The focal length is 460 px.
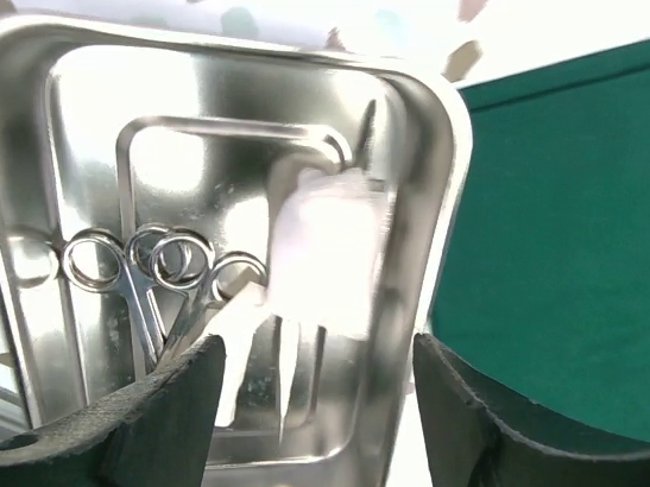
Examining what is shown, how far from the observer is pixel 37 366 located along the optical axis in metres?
0.175

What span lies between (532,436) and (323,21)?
0.164 m

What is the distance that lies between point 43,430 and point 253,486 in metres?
0.207

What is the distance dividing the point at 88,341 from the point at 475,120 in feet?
0.674

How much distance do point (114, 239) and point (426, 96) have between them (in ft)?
0.465

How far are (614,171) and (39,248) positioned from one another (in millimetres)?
268

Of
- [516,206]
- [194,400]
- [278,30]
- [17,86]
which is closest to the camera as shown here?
[194,400]

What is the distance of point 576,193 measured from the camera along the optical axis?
0.227 m

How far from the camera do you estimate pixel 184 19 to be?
0.572 ft

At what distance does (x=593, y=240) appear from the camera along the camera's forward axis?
240 millimetres

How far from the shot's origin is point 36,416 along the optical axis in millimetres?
178

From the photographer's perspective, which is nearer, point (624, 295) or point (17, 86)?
point (17, 86)

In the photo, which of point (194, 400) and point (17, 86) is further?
point (17, 86)

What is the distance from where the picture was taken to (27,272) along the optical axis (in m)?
0.194

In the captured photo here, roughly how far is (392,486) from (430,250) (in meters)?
0.202

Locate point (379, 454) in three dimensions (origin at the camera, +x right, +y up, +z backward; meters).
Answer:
(0.028, -0.107, -0.228)

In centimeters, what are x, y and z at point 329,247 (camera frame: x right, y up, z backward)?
(0.2, -0.2, -19.9)

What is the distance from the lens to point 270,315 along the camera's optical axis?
225 millimetres

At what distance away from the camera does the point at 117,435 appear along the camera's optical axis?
7.6cm

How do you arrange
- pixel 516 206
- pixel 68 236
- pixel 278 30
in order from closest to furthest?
pixel 278 30
pixel 68 236
pixel 516 206

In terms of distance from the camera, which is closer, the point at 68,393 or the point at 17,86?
the point at 17,86

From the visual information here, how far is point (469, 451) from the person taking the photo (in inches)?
3.38

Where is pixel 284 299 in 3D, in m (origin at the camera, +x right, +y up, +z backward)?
(-0.018, -0.026, -0.214)
